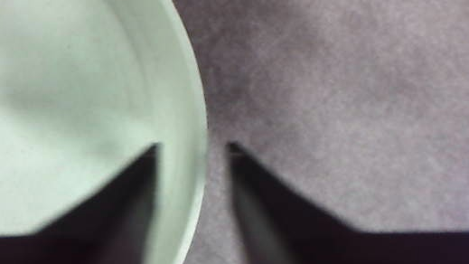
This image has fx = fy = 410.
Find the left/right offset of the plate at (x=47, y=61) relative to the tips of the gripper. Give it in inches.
2.2 in left or so.
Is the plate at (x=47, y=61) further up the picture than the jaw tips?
Yes.
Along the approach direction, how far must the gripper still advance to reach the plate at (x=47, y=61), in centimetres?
The plate at (x=47, y=61): 3.4 cm.
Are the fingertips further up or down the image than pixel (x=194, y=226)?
In the image, the fingertips appear further up.
